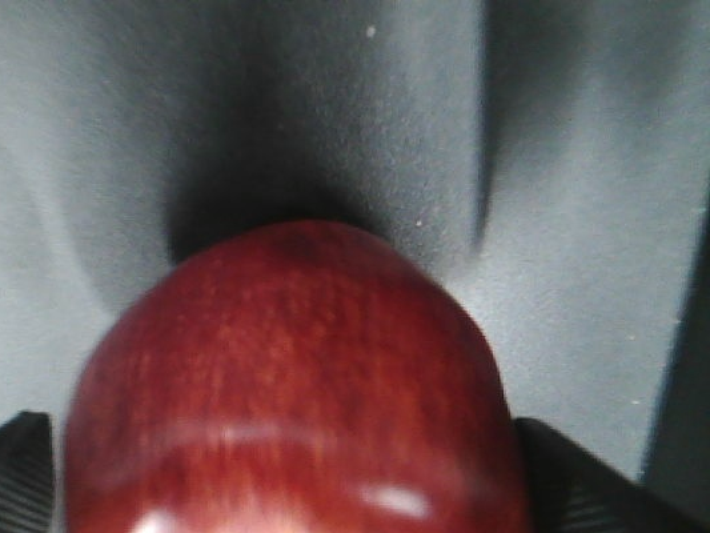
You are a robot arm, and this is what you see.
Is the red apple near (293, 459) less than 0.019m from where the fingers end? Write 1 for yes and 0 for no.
0
